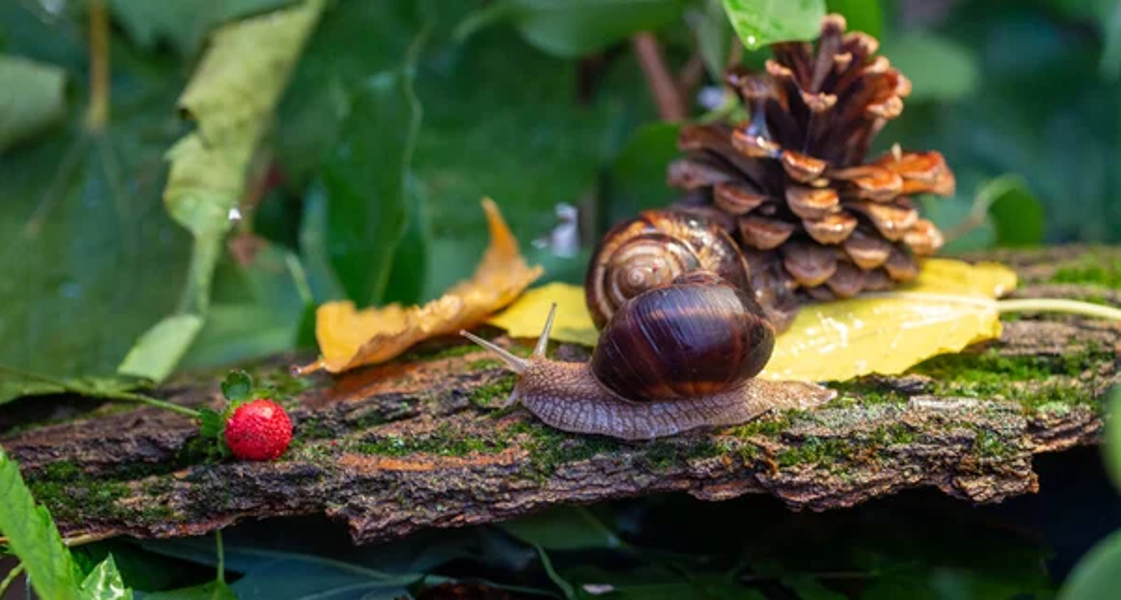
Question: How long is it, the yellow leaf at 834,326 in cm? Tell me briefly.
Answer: Roughly 12.0 cm.

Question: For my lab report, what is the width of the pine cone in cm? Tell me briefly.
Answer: It's about 6.2 cm across.

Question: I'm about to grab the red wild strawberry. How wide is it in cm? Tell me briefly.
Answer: Best guess: 1.4 cm.

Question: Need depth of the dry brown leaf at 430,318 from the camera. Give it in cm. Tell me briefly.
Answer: The dry brown leaf at 430,318 sits about 35.1 cm away.

